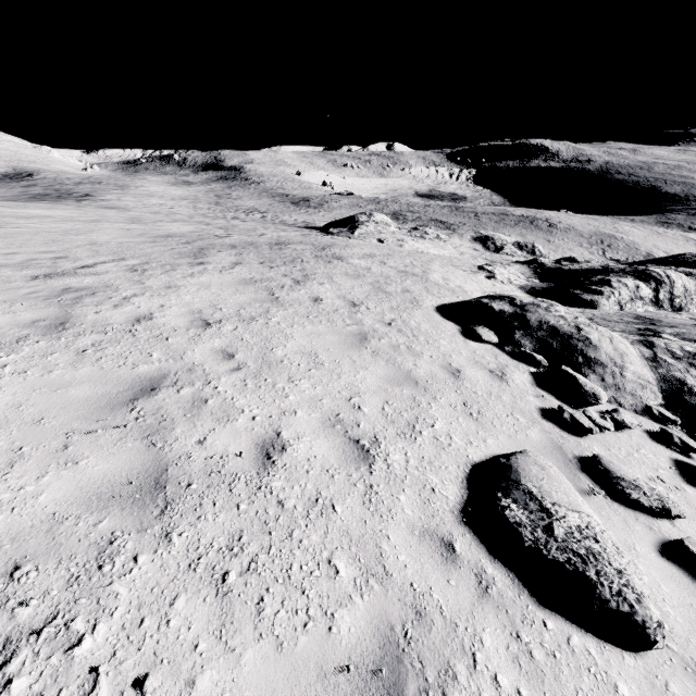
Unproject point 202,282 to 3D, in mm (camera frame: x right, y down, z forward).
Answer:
(-3745, -1697, 8977)

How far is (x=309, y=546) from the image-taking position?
3053mm

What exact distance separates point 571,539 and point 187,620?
347 centimetres

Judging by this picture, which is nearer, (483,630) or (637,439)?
(483,630)

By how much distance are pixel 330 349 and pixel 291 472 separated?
3.20 m

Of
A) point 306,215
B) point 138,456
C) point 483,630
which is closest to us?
point 483,630

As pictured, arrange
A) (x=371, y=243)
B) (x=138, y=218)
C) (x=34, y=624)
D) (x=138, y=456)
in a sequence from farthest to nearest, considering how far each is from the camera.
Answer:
(x=371, y=243) > (x=138, y=218) > (x=138, y=456) > (x=34, y=624)

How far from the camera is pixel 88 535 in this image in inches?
108

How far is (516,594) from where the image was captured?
3.11m

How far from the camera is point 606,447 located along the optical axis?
19.0ft

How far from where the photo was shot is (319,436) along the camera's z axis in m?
4.31

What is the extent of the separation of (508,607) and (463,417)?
2.77 meters

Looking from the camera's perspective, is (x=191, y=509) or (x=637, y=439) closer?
(x=191, y=509)

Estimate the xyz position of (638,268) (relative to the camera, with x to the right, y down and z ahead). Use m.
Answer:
(16.95, -4.66, 20.28)

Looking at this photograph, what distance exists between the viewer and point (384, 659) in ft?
8.07

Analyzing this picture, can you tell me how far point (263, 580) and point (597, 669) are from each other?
2.71m

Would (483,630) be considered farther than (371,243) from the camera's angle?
No

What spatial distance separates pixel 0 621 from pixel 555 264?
31.6 metres

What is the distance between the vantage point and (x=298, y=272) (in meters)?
11.8

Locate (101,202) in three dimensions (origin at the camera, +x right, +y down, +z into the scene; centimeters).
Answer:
(-2780, -1639, 3928)

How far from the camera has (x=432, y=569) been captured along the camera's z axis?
313 centimetres

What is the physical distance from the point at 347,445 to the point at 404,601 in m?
1.76

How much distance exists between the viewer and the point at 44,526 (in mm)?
2750
